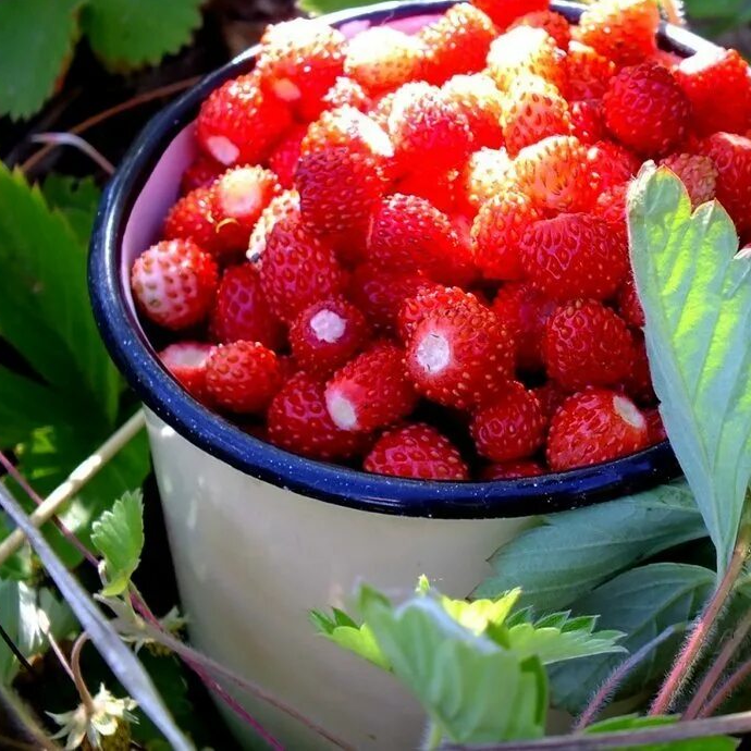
If I drew a straight line from the red strawberry at (460, 355) to the wild strawberry at (340, 196), how long would it be? -> 2.7 cm
The wild strawberry at (340, 196): how wide? -> 1.0 cm
Any idea how wide the red strawberry at (460, 355) is? -> 1.2 cm
